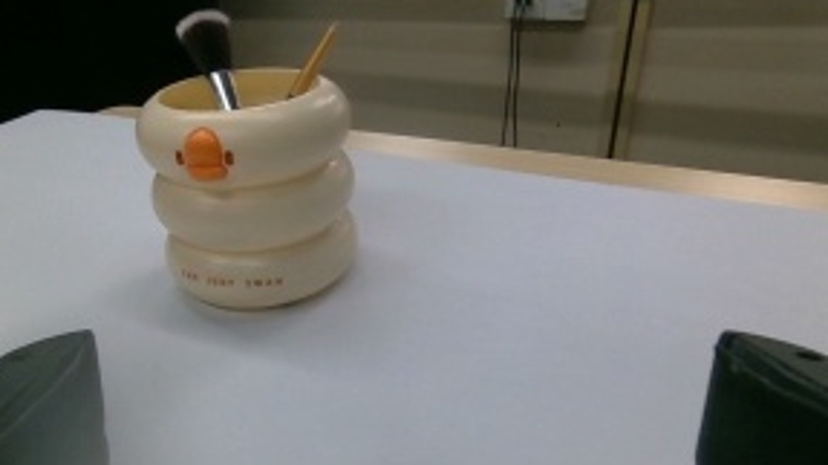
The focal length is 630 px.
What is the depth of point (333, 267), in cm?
31.5
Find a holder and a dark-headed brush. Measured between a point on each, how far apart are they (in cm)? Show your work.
Holder: pixel (249, 186), depth ~ 27.6 cm
Dark-headed brush: pixel (203, 41), depth ~ 31.5 cm
Gap in the image plane ~ 8.6 cm
Depth gap = 31.5 - 27.6 = 3.9 cm
Straight-line distance = sqrt(gap in the image plane**2 + depth gap**2) = sqrt(8.6**2 + 3.9**2) = 9.4 cm
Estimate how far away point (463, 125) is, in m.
1.571
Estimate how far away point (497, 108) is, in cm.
150.8
